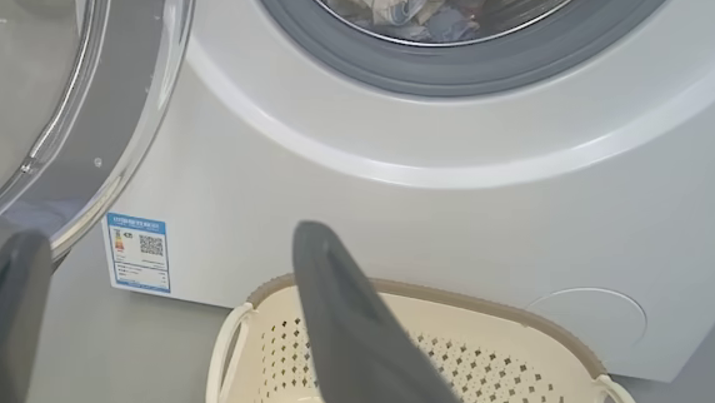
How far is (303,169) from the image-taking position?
1.751ft

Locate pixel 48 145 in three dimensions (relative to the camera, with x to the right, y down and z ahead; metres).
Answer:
(-0.174, -0.029, 0.320)

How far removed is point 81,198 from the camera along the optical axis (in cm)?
28.3

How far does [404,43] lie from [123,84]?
0.889 feet

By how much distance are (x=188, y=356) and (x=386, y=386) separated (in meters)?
0.597

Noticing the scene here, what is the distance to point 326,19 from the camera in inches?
18.93

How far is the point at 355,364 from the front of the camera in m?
0.075

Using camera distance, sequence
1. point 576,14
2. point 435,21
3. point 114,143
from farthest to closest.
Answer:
1. point 435,21
2. point 576,14
3. point 114,143

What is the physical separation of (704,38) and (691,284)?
0.215 metres

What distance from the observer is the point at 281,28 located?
0.474 m

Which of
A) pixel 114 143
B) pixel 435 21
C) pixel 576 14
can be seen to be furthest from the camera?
pixel 435 21

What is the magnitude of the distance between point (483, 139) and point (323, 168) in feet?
0.421

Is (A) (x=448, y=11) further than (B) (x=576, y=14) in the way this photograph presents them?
Yes

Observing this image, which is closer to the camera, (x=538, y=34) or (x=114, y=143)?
(x=114, y=143)

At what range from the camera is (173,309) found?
0.668 m

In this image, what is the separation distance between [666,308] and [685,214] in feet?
0.331

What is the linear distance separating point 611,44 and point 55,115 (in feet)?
1.277

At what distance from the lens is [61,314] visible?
2.065 ft

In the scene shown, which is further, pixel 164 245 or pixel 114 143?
pixel 164 245

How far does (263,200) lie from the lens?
1.829ft

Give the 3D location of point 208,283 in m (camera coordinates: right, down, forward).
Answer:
(-0.153, 0.087, 0.629)

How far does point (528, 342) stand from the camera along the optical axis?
1.826 feet

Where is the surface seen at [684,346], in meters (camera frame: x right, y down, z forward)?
(0.276, 0.123, 0.635)
